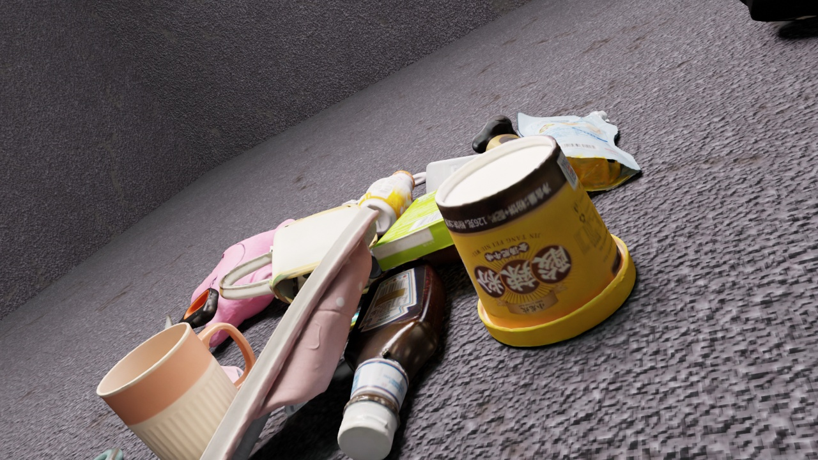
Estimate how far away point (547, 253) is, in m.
0.37
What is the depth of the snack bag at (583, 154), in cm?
62.7
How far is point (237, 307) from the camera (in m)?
0.73
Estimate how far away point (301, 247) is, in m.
0.64
